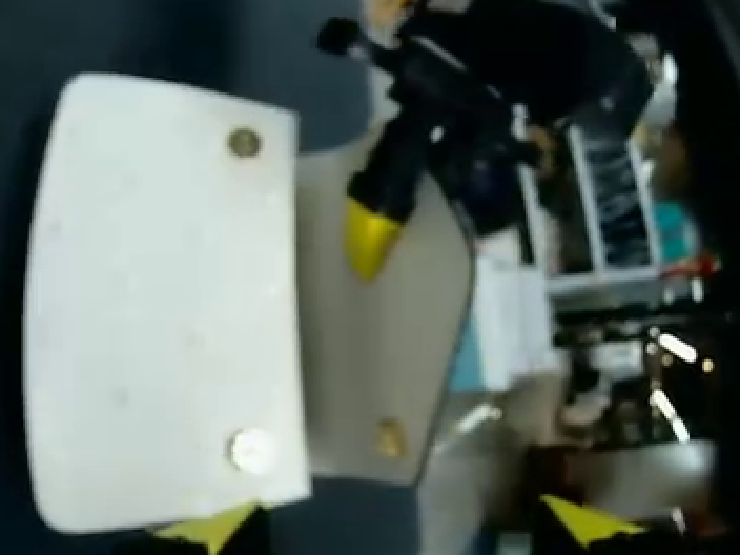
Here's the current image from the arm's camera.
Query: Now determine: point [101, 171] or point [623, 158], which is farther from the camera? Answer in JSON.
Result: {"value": "point [623, 158]"}
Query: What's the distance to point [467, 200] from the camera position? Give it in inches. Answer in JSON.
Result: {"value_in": 118.2}
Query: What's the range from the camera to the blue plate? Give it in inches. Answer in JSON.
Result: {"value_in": null}
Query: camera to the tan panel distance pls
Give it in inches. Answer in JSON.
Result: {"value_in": 8.1}
